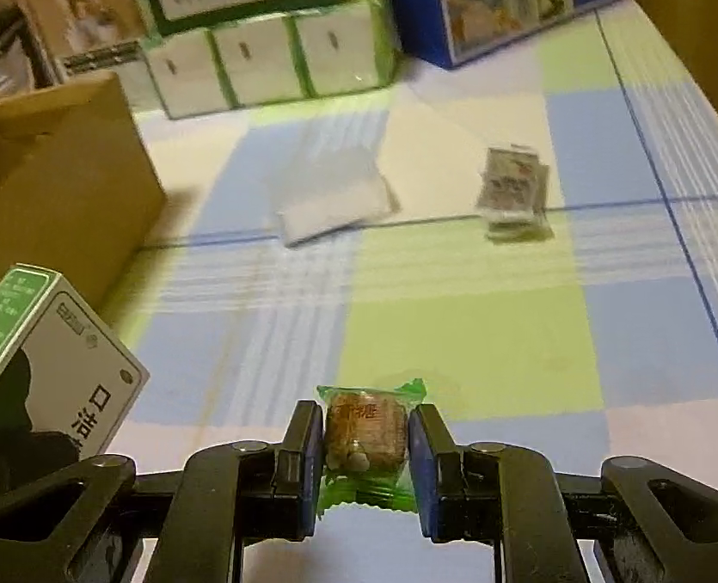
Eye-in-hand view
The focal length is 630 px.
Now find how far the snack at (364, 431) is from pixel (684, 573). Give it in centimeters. ~8.7 centimetres
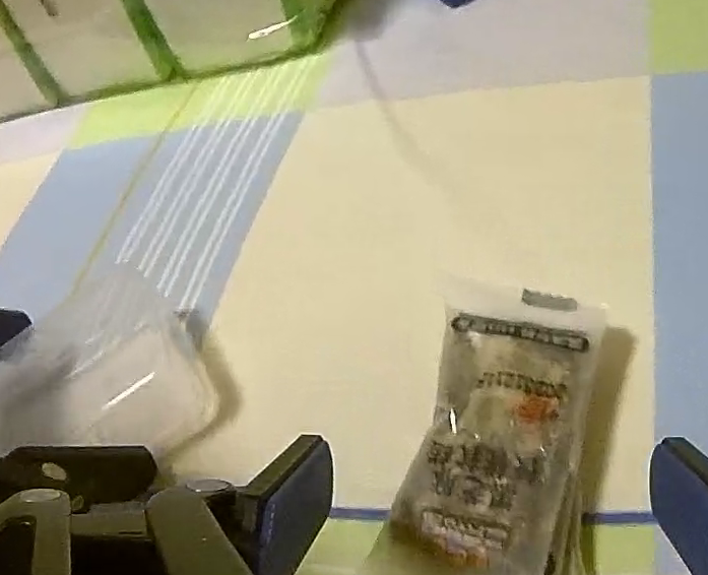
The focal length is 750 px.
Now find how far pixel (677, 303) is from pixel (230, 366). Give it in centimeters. ~14.3 centimetres
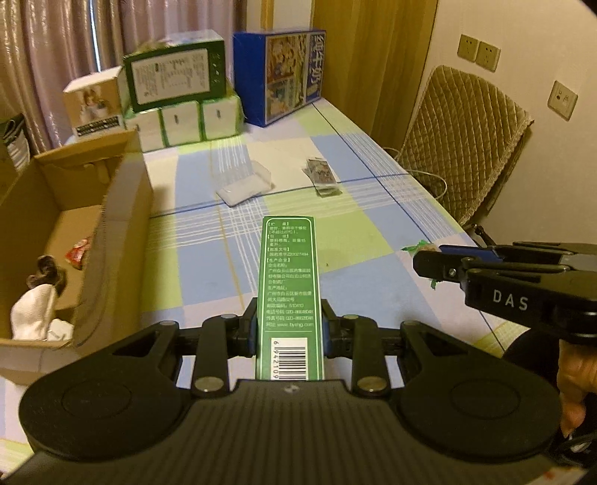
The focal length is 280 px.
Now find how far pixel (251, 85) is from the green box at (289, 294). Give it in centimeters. ~57.9 centimetres
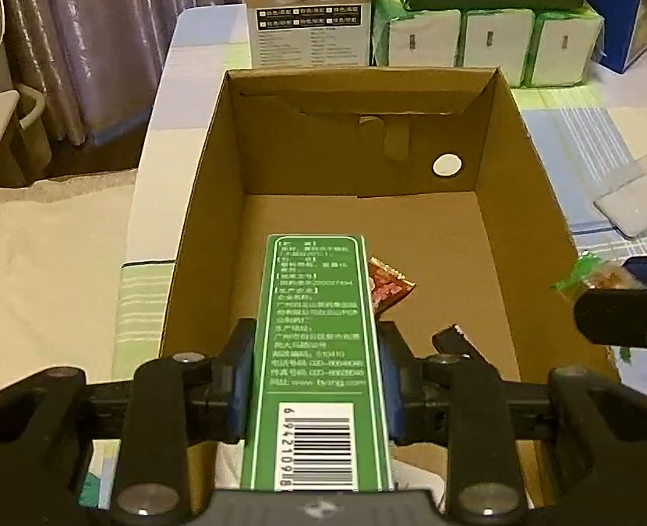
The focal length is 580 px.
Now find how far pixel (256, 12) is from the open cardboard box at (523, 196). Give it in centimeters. ~35.1 centimetres
